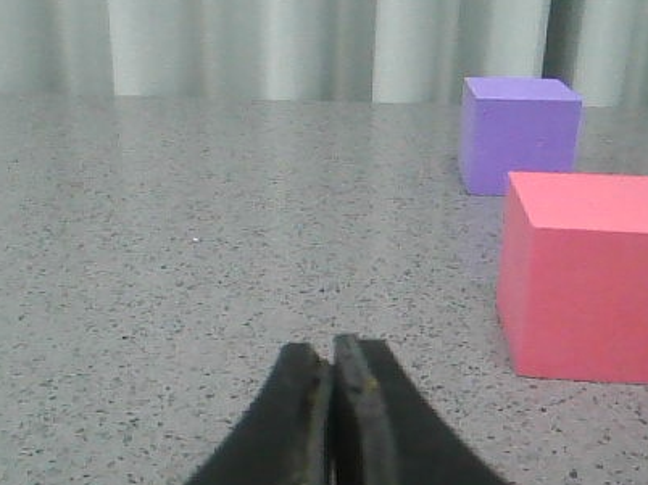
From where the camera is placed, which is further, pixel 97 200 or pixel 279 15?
pixel 279 15

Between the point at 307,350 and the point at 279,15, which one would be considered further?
the point at 279,15

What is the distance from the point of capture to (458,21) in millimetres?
674

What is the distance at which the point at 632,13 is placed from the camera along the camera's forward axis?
664 mm

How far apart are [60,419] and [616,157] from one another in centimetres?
41.6

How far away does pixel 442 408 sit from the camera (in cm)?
27.3

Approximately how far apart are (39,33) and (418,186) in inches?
15.75

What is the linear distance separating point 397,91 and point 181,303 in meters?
0.40

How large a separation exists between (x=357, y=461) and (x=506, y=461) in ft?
0.55

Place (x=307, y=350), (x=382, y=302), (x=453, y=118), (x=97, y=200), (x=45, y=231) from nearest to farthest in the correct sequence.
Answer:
(x=307, y=350) → (x=382, y=302) → (x=45, y=231) → (x=97, y=200) → (x=453, y=118)

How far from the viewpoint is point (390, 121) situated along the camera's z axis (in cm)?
62.4

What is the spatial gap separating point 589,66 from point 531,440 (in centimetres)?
50.3

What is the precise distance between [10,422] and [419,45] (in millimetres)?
498

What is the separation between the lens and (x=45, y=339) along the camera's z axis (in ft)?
1.02

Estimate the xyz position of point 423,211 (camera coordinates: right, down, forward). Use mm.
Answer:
(56, -17, 444)

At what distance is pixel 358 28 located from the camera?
68.6 cm

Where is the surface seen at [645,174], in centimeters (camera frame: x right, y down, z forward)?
(20.7, -4.4, 50.9)

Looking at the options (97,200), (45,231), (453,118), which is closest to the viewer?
(45,231)

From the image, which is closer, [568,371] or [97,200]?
[568,371]

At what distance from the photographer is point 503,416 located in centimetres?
26.9

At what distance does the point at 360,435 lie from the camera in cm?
9.5

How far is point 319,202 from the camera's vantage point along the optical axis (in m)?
0.46

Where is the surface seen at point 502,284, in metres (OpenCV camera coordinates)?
(0.074, 0.017, 0.330)
